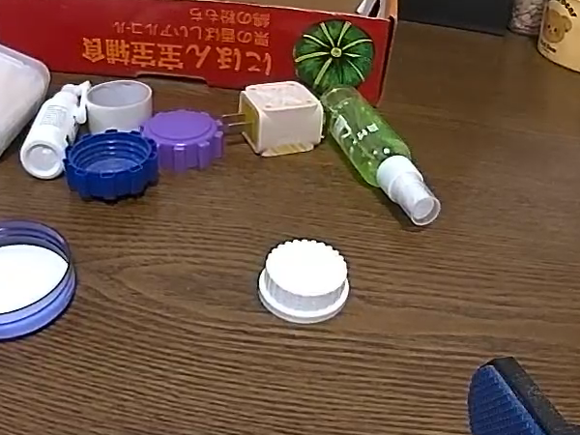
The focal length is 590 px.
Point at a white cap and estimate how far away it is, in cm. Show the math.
Location: (303, 281)
Edge pixels: (257, 282), (348, 282)
Apparent size = 348 - 257 = 91 px
Actual size ≈ 4.0 cm
Distance from the camera = focal length · actual size / apparent size = 590 · 4.0 / 91 = 25.9 cm
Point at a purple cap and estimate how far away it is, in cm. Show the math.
Location: (182, 139)
Edge pixels: (153, 141), (223, 141)
Apparent size = 223 - 153 = 70 px
Actual size ≈ 4.2 cm
Distance from the camera = focal length · actual size / apparent size = 590 · 4.2 / 70 = 35.4 cm
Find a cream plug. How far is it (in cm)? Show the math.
Location: (281, 117)
Edge pixels: (243, 123), (323, 114)
Apparent size = √((323 - 243)² + (123 - 114)²) = 81 px
Actual size ≈ 4.9 cm
Distance from the camera = focal length · actual size / apparent size = 590 · 4.9 / 81 = 35.7 cm
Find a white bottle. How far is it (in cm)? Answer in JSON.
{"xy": [51, 131], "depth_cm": 33.7}
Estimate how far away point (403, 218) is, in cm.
31.5
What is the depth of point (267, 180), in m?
0.345
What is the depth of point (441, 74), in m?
0.491
